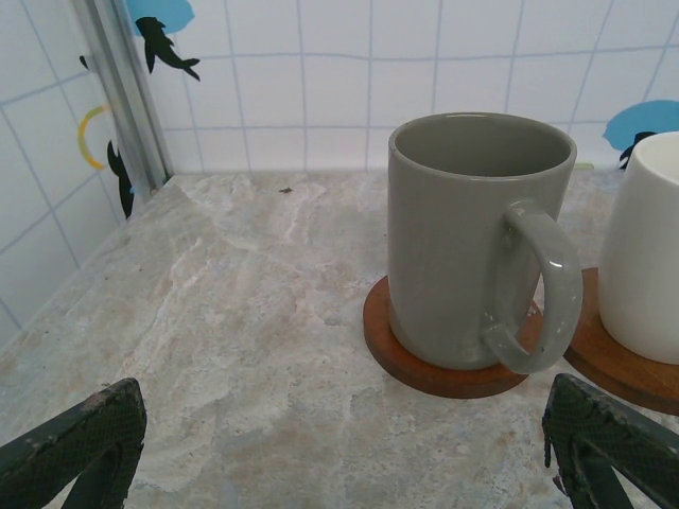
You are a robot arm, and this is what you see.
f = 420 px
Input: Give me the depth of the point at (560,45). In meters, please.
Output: 0.410 m
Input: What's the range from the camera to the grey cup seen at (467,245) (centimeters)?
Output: 17.2 cm
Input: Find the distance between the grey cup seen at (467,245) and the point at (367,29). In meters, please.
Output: 0.334 m
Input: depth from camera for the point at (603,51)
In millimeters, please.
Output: 409 mm
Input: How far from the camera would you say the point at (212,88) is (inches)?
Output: 18.4 in
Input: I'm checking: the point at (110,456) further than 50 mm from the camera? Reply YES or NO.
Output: YES
